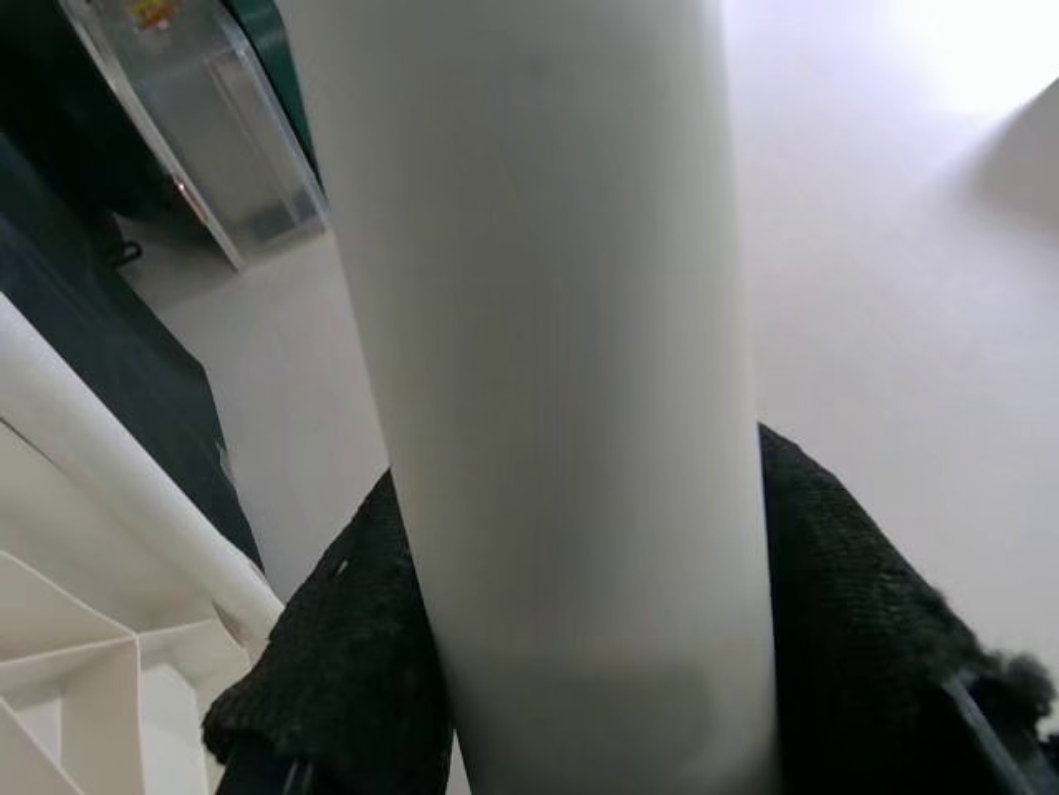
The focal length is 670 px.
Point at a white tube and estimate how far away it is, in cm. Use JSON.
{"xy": [523, 153], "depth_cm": 5.2}
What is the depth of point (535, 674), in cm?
5.8
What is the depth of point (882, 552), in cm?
6.2
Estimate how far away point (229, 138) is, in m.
0.78
